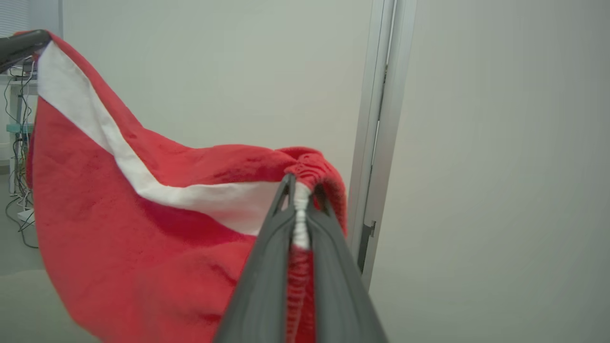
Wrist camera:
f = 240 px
Which is nearest the camera out of the metal post at <381, 119> and the point at <262, 76>?
metal post at <381, 119>
What is the depth value of the point at <383, 45>, in centimetres? Digits only.
39.9
Tell me how far into the scene the point at <421, 238> sits, measured from the camera. In centimetres, please. Digits only.
42.8
Tell me which of the point at <550, 49> and the point at <105, 29> sits nearer to the lens.
point at <550, 49>
Estimate the camera's range to the point at <124, 30>. In centimetres, please. Digits only.
59.6
At what distance from the camera does the point at <542, 85> appear, in centimetres? Digits only.
32.9
So how far is the point at <550, 49> from the point at <262, 76>, in centimetres? Digits only.
47.6
Determine the distance from the point at <105, 29> to the point at <383, 45>. In centimetres, please. Digits only.
74.4
